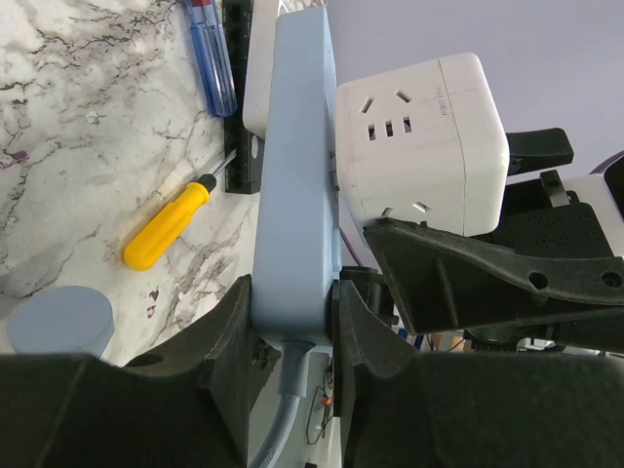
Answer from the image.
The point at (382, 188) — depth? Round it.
around 13 centimetres
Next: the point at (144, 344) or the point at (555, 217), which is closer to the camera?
the point at (555, 217)
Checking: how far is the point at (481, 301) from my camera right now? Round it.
around 18 centimetres
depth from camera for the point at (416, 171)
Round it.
around 13 centimetres
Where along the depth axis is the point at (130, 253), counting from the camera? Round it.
around 23 centimetres
